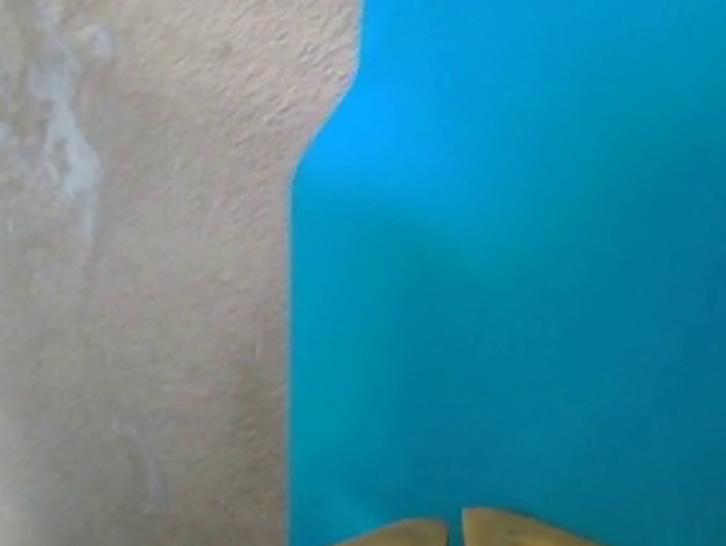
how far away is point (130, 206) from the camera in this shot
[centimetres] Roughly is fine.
about 13 centimetres

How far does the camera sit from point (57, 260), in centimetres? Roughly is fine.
about 14 centimetres

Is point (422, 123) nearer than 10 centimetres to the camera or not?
yes

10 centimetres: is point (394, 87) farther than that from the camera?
no

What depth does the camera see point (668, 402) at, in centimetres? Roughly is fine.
about 7 centimetres

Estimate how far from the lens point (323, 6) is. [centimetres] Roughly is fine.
about 9 centimetres

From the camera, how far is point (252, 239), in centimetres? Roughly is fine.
about 11 centimetres

